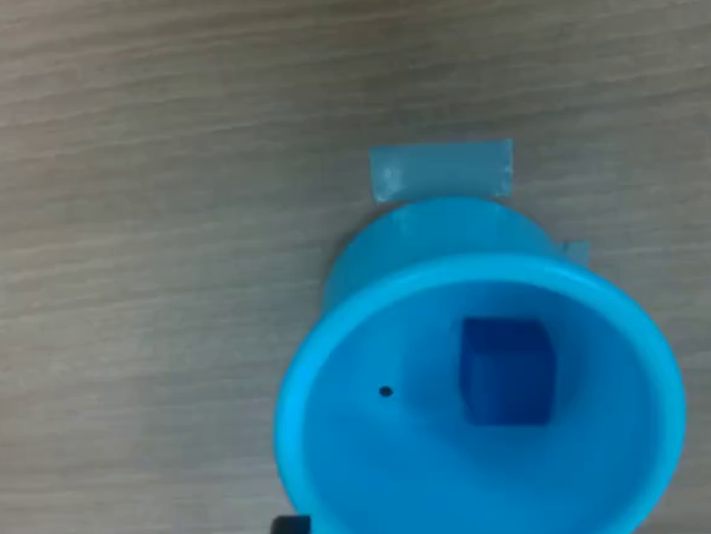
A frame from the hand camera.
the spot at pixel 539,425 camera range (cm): 23.5
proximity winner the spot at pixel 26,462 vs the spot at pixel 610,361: spot at pixel 610,361
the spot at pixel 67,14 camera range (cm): 21.6
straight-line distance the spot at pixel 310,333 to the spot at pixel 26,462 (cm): 16.0
